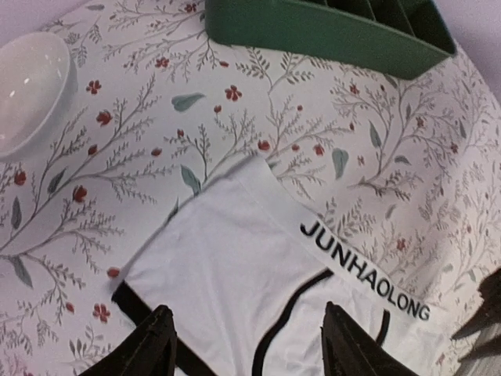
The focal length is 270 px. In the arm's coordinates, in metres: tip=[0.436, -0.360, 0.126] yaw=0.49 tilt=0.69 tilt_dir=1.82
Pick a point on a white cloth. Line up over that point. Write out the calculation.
White cloth: at (228, 267)
Spot straight below the gripper: (220, 278)
Gap right in the picture ≈ 0.007 m
Gap up in the picture ≈ 0.010 m
Picture right, in the arm's axes = (cos(yaw), sin(yaw)) = (cos(0.49), sin(0.49)) = (0.882, 0.471)
Picture up, in the arm's axes = (-sin(yaw), cos(yaw)) = (-0.471, 0.882)
Move = gap right × picture right + gap up × picture up = 0.007 × (0.882, 0.471) + 0.010 × (-0.471, 0.882) = (0.001, 0.012) m
Target = tip + move = (0.436, -0.360) + (0.001, 0.012) = (0.437, -0.348) m
Distance to move = √(0.001² + 0.012²) = 0.012 m
Already lined up (within 0.02 m)? 0.012 < 0.02, so yes
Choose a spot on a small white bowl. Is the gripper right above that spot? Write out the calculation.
Small white bowl: at (31, 87)
Spot straight below the gripper: (220, 278)
Gap right in the picture ≈ -0.193 m
Gap up in the picture ≈ 0.161 m
Picture right, in the arm's axes = (cos(yaw), sin(yaw)) = (cos(0.49), sin(0.49)) = (0.882, 0.471)
Picture up, in the arm's axes = (-sin(yaw), cos(yaw)) = (-0.471, 0.882)
Move = gap right × picture right + gap up × picture up = -0.193 × (0.882, 0.471) + 0.161 × (-0.471, 0.882) = (-0.246, 0.051) m
Target = tip + move = (0.436, -0.360) + (-0.246, 0.051) = (0.190, -0.309) m
Distance to move = √((-0.246)² + 0.051²) = 0.251 m
Lined up (within 0.02 m)? 0.251 ≥ 0.02, so no
